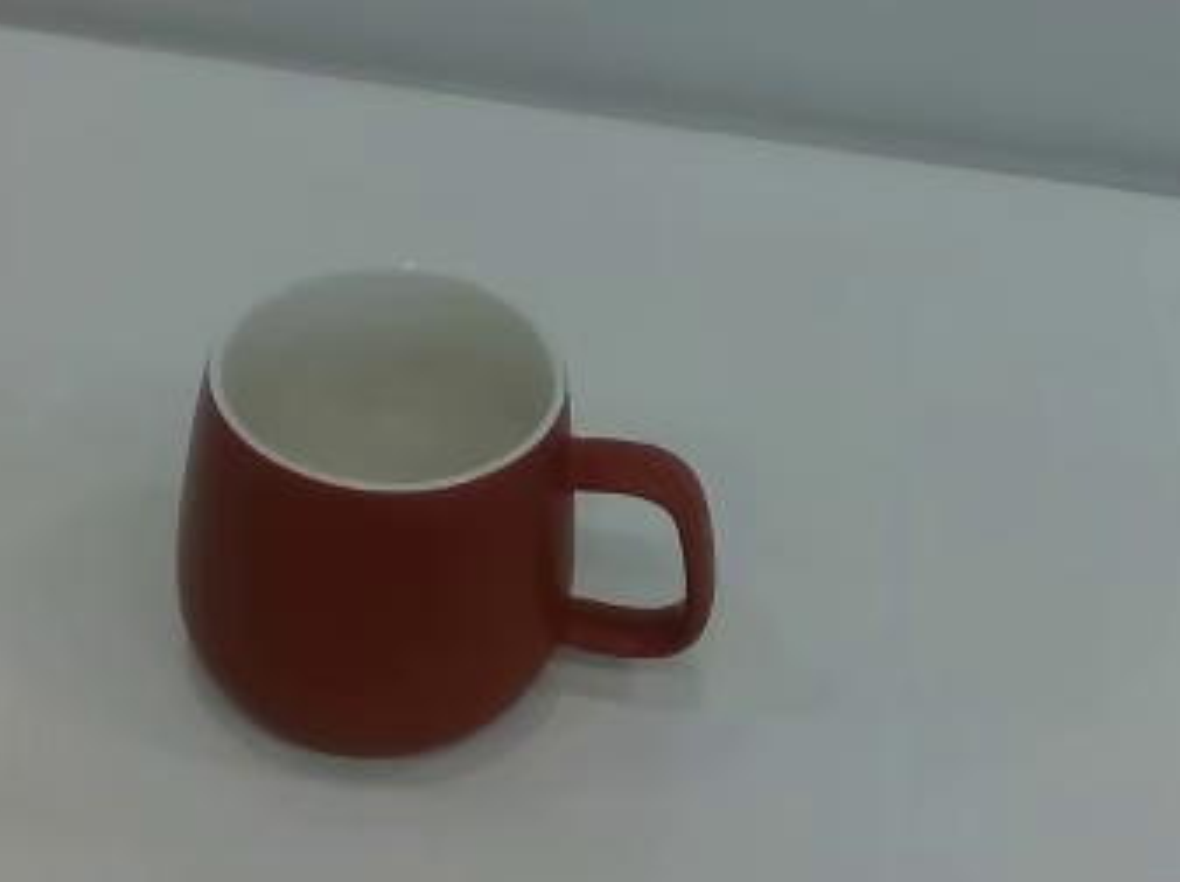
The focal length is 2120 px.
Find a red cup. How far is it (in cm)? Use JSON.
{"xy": [383, 523], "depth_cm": 44.8}
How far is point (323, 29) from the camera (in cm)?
72.0
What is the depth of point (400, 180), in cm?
64.9
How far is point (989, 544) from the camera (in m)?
0.560
